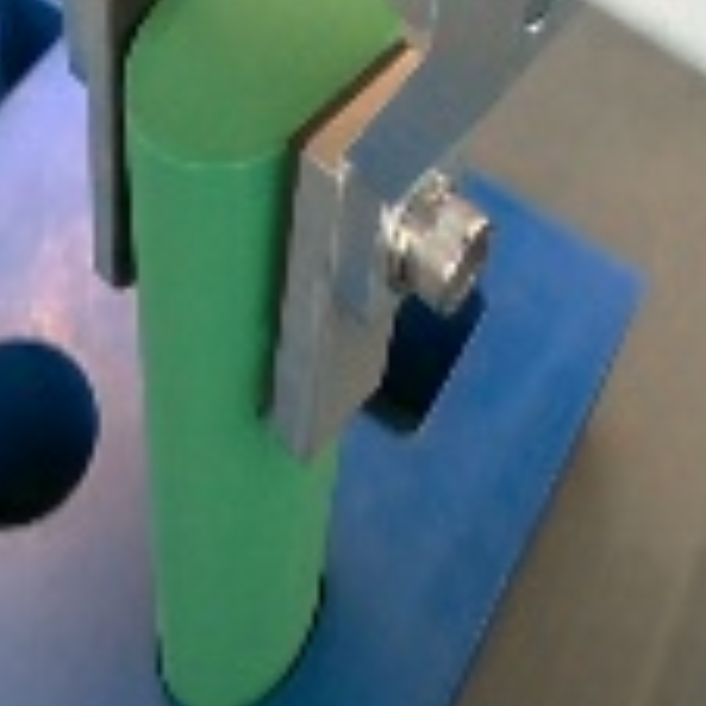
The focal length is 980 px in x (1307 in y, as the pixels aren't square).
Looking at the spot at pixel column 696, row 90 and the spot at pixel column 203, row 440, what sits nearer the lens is the spot at pixel column 203, row 440.
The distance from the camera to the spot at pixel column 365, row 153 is 12 centimetres.
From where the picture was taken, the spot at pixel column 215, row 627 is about 18 centimetres away.
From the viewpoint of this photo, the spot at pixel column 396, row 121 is 11 centimetres away.
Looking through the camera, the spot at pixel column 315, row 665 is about 20 centimetres away.
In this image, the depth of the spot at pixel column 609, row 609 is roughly 28 centimetres.
